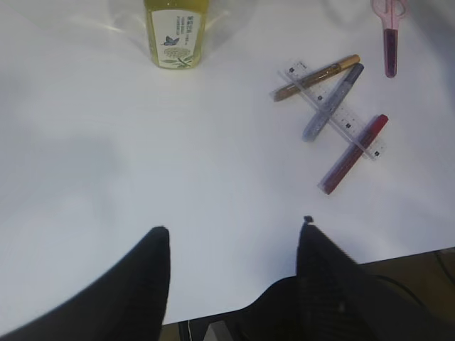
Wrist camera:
Does the glue sticks at pixel (x=333, y=106) appear on the left or right relative to the tool tip?
[A] left
[B] right
B
What is the forward (approach-axis) distance from the jaw tips to the glue sticks at pixel (x=333, y=106)?
[A] 24.3 inches
[B] 13.6 inches
B
